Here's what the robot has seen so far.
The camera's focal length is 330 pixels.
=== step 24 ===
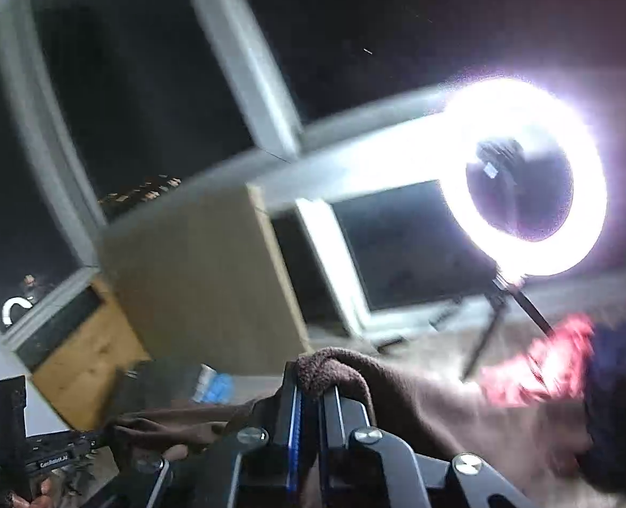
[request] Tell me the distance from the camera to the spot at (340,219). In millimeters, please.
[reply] 678 mm.
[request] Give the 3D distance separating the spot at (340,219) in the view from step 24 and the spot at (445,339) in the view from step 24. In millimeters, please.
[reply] 320 mm.
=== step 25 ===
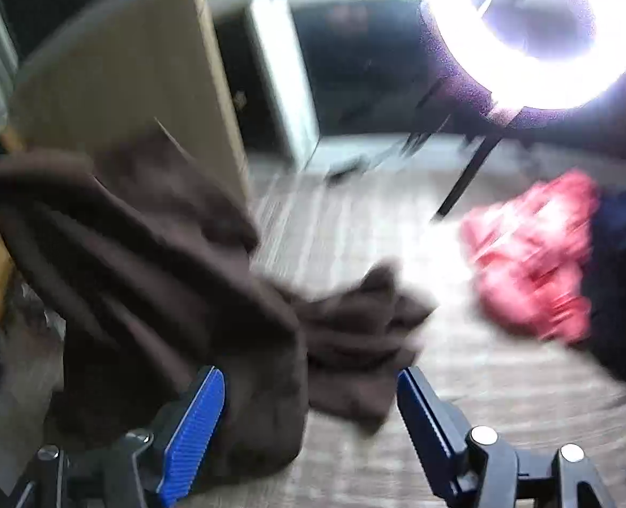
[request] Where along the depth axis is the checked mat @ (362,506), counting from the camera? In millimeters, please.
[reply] 206 mm.
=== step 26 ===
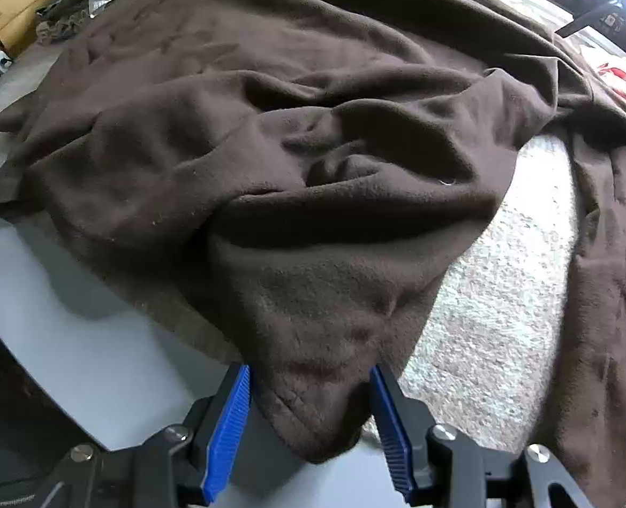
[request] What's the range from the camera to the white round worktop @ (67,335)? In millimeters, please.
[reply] 150 mm.
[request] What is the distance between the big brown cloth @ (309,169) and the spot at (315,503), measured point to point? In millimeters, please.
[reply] 155 mm.
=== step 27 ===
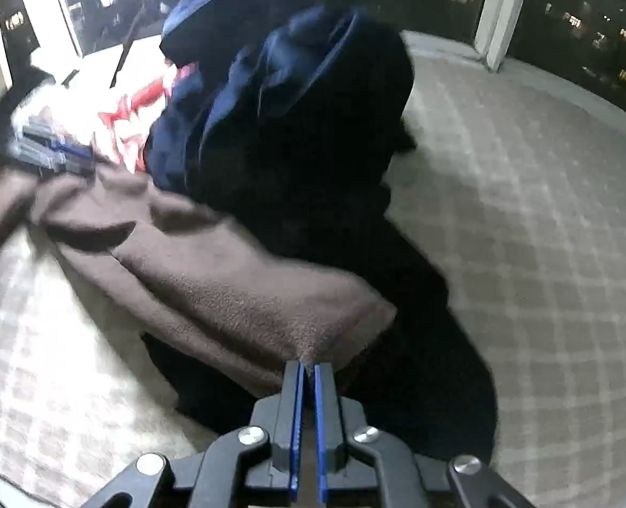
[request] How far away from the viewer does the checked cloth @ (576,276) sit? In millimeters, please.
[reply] 262 mm.
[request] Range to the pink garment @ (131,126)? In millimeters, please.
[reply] 331 mm.
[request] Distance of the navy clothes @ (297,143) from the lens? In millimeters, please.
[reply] 212 mm.
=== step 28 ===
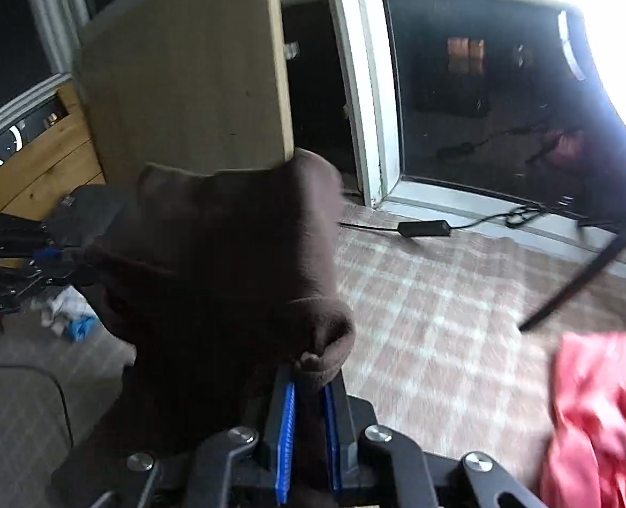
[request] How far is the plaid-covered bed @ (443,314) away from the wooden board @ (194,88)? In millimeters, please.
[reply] 455 mm.
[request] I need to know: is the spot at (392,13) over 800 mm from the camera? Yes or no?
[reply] No.
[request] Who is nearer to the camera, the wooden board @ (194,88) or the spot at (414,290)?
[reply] The spot at (414,290).
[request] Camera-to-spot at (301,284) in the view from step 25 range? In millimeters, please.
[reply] 372 mm.
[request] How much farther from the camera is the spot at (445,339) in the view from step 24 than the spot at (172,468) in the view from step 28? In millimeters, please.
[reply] 518 mm.
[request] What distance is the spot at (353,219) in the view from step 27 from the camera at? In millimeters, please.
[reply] 228 mm.
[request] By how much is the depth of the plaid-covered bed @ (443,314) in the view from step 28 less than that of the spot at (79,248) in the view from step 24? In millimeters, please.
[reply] 487 mm.
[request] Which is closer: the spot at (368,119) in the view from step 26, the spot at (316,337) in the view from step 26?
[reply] The spot at (316,337) in the view from step 26.
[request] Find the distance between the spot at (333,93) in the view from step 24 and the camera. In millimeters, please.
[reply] 540 mm.
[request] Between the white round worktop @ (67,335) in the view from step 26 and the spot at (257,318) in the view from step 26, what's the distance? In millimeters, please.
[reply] 131 mm.
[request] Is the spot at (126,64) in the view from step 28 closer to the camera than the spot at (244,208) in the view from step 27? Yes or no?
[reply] No.
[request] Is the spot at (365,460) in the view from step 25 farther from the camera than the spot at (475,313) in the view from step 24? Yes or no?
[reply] No.
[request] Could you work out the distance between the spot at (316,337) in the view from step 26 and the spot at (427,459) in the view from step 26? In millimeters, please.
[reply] 58 mm.
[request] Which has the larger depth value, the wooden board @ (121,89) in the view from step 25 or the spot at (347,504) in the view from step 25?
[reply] The wooden board @ (121,89) in the view from step 25.
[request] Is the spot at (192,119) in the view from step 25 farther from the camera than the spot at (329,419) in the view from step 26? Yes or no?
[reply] Yes.
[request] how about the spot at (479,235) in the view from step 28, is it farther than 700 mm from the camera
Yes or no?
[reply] No.
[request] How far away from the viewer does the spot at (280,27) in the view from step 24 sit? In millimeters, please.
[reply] 497 mm.
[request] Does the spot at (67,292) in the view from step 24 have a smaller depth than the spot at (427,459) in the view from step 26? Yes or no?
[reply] No.
